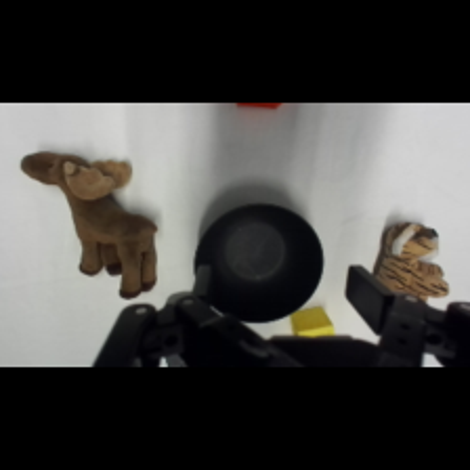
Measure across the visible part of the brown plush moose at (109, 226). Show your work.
Real span ≈ 21.6 cm
Opposite edges: (68, 153), (146, 290)
Span in the image = √((146 - 68)² + (290 - 153)²) = 158 px
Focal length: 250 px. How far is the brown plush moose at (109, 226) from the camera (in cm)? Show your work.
Distance from the camera = focal length × real span / span in the image = 250 × 21.6 / 158 = 34.2 cm
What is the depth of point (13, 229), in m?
0.39
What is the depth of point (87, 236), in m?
0.34
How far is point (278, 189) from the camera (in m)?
0.38
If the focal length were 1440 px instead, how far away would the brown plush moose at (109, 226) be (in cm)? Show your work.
Distance from the camera = focal length × real span / span in the image = 1440 × 21.6 / 158 = 196.9 cm
